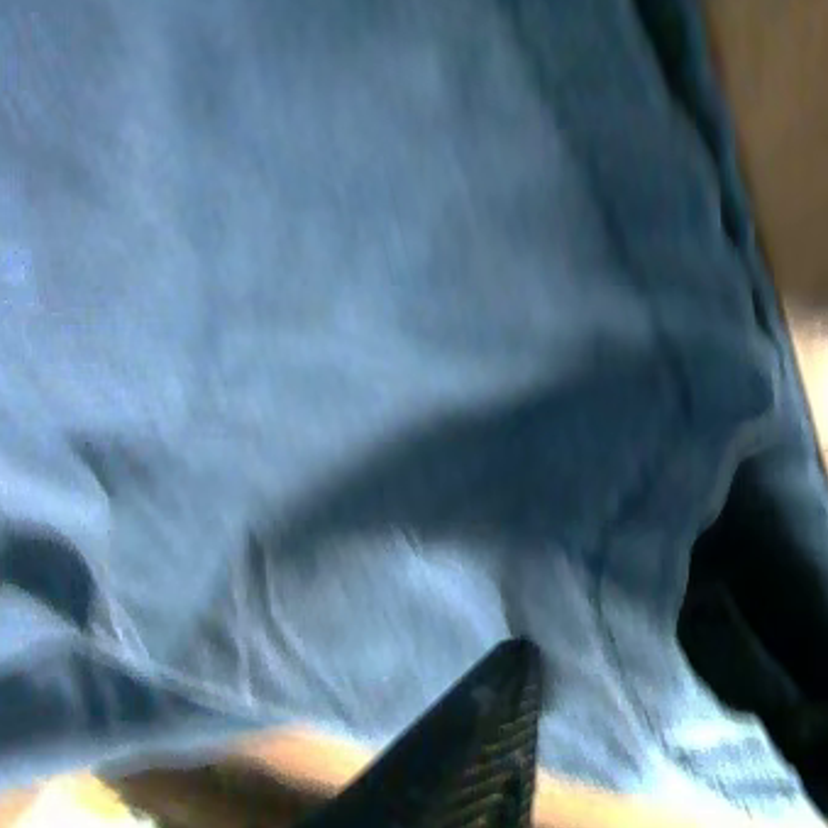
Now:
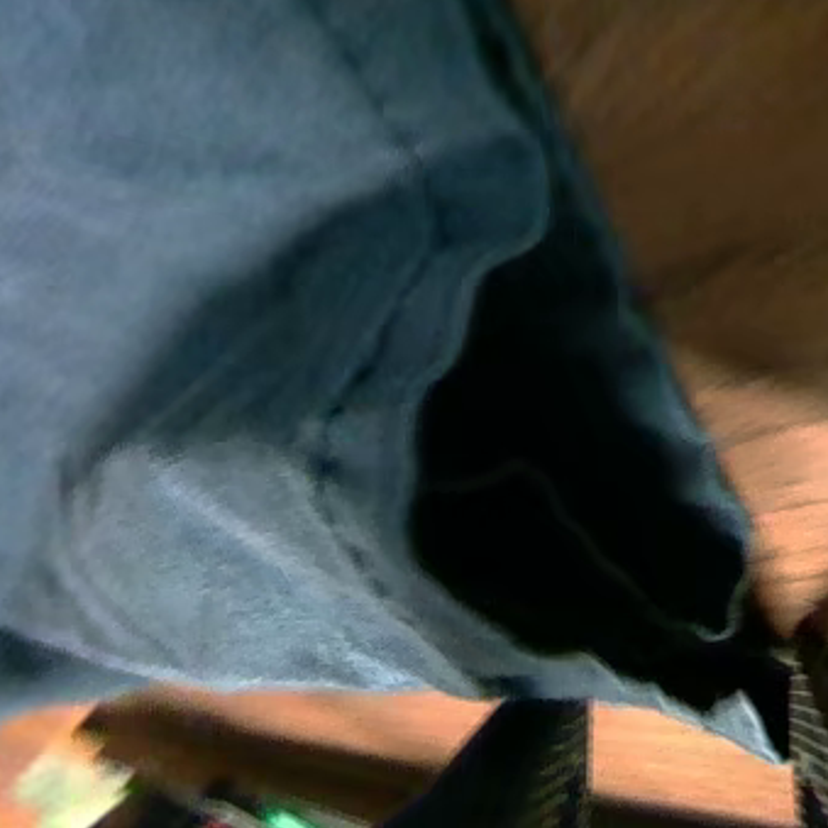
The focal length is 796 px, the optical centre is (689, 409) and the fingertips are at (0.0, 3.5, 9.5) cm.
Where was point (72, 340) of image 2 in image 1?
[299, 441]
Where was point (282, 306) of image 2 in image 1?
[514, 436]
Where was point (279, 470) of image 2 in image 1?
[554, 561]
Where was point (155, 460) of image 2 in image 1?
[398, 546]
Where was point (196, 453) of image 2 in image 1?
[446, 542]
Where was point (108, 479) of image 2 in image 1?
[330, 557]
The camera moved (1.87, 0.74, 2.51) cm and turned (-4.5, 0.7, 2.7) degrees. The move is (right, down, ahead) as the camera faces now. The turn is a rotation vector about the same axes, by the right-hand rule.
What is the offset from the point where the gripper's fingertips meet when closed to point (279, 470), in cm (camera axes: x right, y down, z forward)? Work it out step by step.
In image 1: (554, 561)
Lens distortion: small
Without the rotation = (554, 561) rotated by (4.5, -0.7, -2.7) degrees = (551, 504)
Parallax in x = 551 - 279 = 272 px
Pixels from centre = 551 - 689 = -138 px
Depth = (focal length · move right - pixels from centre · move ahead) / parallax = (796 · 1.87 - (-138) · 2.51) / 272 = (1488.52 - (-346.38)) / 272 = 1834.9 / 272 = 6.7 cm
Right of the camera = (x - centre x) · depth / focal length = (279 - 689) · 6.7 / 796 = -3.5 cm
Down from the camera = (y - centre y) · depth / focal length = (470 - 409) · 6.7 / 796 = 0.5 cm
Offset = (right, down, depth) - fingertips = (-3.5, 0.5, 6.7) - (0.0, 3.5, 9.5) = (-3.5, -3.0, -2.8) cm
Would the fingertips close on that exact spot? no
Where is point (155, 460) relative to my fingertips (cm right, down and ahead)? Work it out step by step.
In image 1: (398, 546)
Lens distortion: small
Without the rotation = (398, 546) rotated by (4.5, -0.7, -2.7) degrees = (395, 496)
Parallax in x = 395 - 155 = 240 px
Pixels from centre = 395 - 689 = -294 px
Depth = (focal length · move right - pixels from centre · move ahead) / parallax = (796 · 1.87 - (-294) · 2.51) / 240 = (1488.52 - (-737.94)) / 240 = 2226.46 / 240 = 9.3 cm
Right of the camera = (x - centre x) · depth / focal length = (155 - 689) · 9.3 / 796 = -6.2 cm
Down from the camera = (y - centre y) · depth / focal length = (460 - 409) · 9.3 / 796 = 0.6 cm
Offset = (right, down, depth) - fingertips = (-6.2, 0.6, 9.3) - (0.0, 3.5, 9.5) = (-6.2, -2.9, -0.2) cm
Would the fingertips close on that exact spot? no
